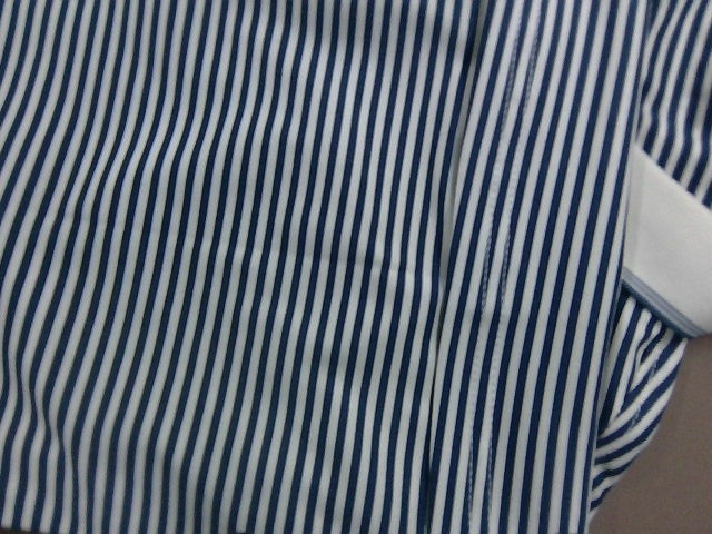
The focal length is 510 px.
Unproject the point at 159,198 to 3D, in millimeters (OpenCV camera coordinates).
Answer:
(-70, -24, 183)

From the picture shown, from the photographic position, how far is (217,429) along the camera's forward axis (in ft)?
0.579

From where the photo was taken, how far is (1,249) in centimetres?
18.1

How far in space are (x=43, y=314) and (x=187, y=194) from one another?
6.4cm

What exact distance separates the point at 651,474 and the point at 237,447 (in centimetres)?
14.5

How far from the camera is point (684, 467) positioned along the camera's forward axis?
0.595ft

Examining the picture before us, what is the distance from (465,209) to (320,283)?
0.057 meters

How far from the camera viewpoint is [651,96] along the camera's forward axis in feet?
0.624

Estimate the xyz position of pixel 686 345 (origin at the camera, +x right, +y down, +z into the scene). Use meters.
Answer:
(0.118, 0.029, 0.184)

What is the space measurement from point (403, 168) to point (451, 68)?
0.132 feet

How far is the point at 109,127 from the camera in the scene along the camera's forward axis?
0.614 ft

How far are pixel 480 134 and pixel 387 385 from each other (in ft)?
0.311

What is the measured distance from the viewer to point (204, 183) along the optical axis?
18.4 centimetres

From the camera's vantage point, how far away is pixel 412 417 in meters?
0.180

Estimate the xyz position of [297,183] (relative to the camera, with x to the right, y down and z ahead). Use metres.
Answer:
(-0.021, -0.030, 0.185)

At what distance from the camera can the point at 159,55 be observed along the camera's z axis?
0.618ft

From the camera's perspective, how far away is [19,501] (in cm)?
17.4

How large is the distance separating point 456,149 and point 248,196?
7.6 centimetres
